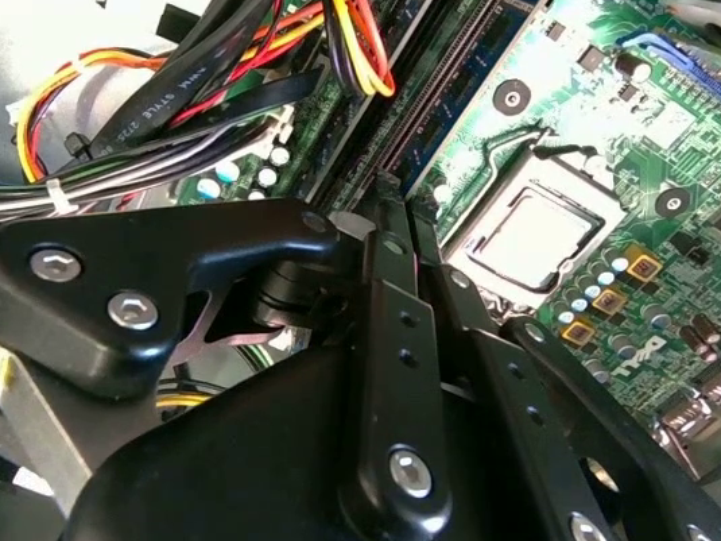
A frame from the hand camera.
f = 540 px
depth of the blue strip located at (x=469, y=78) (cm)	16
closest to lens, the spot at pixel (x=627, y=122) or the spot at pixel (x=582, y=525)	spot at pixel (x=582, y=525)
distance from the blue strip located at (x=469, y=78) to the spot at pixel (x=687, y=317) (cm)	14
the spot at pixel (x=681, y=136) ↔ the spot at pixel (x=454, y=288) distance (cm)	11
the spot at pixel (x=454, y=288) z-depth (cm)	13
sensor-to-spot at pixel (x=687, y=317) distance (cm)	22
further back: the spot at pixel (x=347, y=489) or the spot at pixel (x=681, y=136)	spot at pixel (x=681, y=136)
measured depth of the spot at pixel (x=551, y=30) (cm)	16
